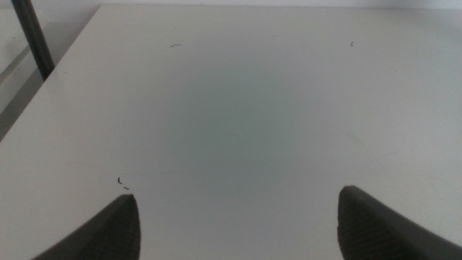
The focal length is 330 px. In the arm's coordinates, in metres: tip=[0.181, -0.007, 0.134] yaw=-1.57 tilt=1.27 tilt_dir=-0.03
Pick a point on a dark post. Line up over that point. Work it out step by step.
Dark post: at (32, 40)
Going straight down, the gripper lands: below the image
Error right in the image ≈ -0.227 m
Error up in the image ≈ 0.296 m
Image right, in the arm's axes = (cos(yaw), sin(yaw)) = (cos(-1.57), sin(-1.57)) = (0.001, -1.000)
Image up, in the arm's axes = (-sin(yaw), cos(yaw)) = (1.000, 0.001)
Move = error right · image right + error up · image up = -0.227 · (0.001, -1.000) + 0.296 · (1.000, 0.001) = (0.296, 0.227) m
Target = tip + move = (0.181, -0.007) + (0.296, 0.227) = (0.477, 0.220) m
Distance to move = √(0.296² + 0.227²) = 0.373 m
Lined up before the move (within 0.02 m)? 0.373 ≥ 0.02, so no
